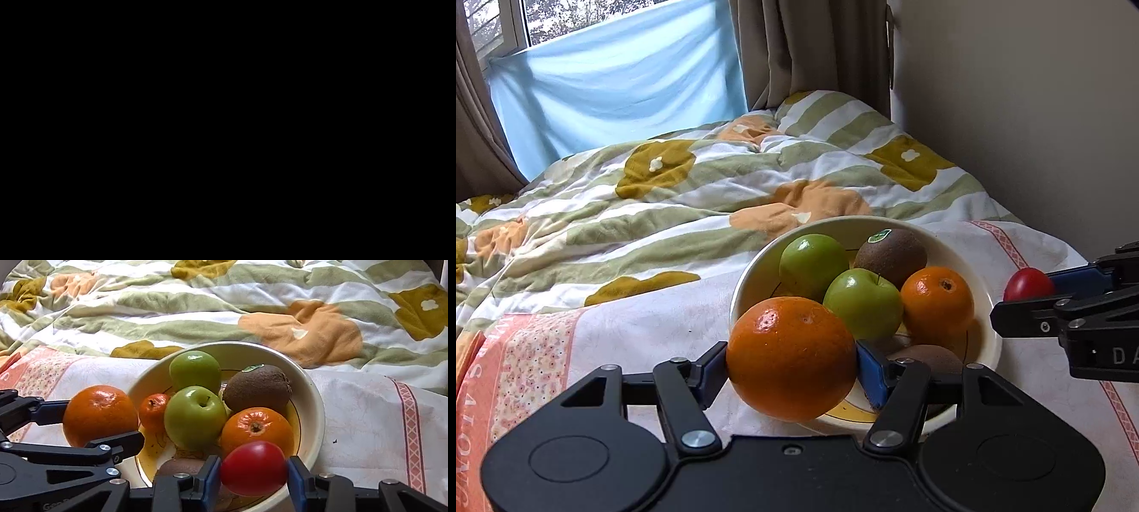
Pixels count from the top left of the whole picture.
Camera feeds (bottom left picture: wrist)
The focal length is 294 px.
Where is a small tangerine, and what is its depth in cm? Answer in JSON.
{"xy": [154, 409], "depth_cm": 26.6}
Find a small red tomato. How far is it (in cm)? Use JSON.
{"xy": [254, 469], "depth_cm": 12.9}
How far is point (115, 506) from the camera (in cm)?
7.3
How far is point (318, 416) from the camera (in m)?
0.244
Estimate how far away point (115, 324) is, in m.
0.788
